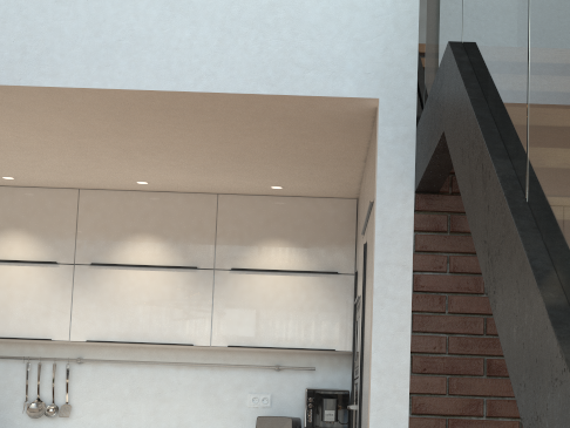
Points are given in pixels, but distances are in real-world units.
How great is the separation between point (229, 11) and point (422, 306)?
1492 millimetres

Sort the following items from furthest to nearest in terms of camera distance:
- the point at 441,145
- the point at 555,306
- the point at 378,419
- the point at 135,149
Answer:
1. the point at 135,149
2. the point at 378,419
3. the point at 441,145
4. the point at 555,306

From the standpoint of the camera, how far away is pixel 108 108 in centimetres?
472

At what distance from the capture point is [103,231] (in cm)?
644

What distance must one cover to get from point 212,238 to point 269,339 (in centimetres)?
71

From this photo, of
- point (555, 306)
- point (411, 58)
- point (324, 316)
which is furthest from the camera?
point (324, 316)

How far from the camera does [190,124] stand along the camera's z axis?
4.93m

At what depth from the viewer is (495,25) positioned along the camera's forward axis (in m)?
2.68

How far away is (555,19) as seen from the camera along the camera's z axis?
198 centimetres

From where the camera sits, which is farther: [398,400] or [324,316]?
[324,316]

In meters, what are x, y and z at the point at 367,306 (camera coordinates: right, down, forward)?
(0.37, 0.42, 4.67)

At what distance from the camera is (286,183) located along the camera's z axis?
6099 millimetres

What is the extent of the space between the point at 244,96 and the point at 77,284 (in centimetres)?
240

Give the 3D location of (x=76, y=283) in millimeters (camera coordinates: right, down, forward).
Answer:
(-1273, 425, 6383)

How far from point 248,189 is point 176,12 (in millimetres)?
1969

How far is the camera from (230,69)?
443 cm

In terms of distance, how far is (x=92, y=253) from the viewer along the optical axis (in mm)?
6414

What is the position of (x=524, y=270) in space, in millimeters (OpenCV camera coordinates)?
(448, 105, 1928)

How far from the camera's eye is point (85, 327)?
633cm

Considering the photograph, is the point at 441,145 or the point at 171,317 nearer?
the point at 441,145

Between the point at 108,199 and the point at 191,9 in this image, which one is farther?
the point at 108,199

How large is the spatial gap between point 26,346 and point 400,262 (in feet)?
10.7

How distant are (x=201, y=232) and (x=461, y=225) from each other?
2.47 m
